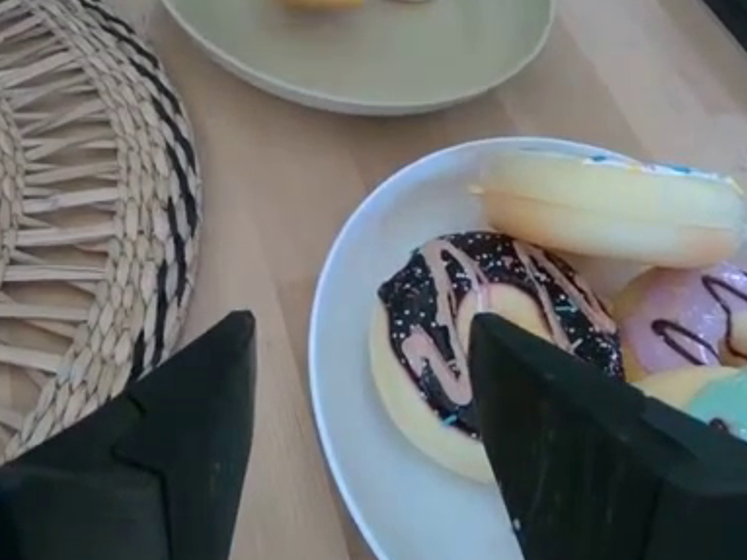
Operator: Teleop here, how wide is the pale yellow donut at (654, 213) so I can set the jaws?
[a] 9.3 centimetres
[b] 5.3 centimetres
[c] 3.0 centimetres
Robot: [c] 3.0 centimetres
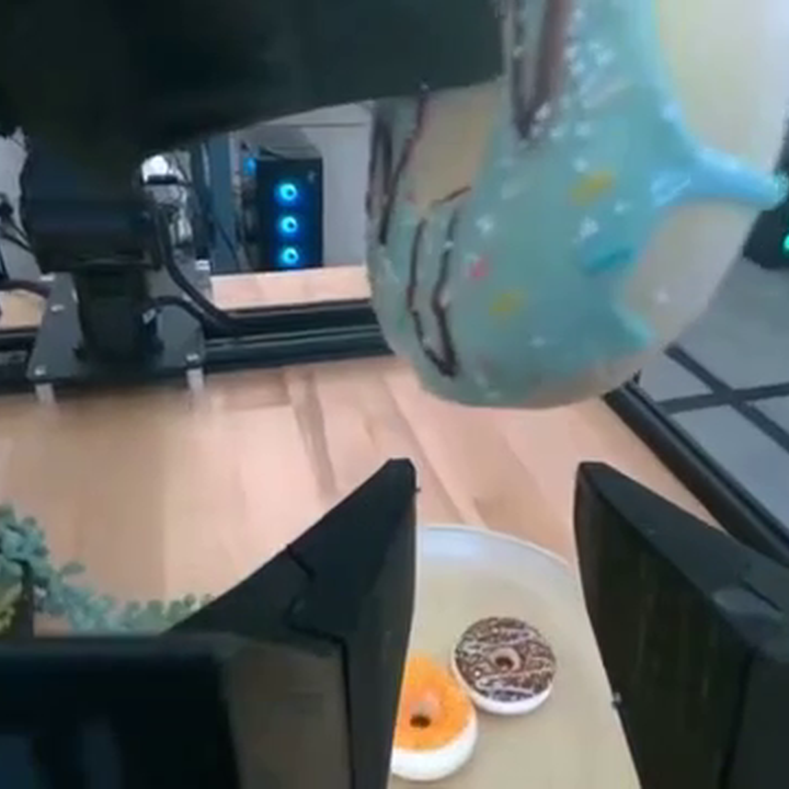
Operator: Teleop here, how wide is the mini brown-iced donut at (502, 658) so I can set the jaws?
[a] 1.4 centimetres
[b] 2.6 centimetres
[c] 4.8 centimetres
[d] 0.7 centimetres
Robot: [c] 4.8 centimetres
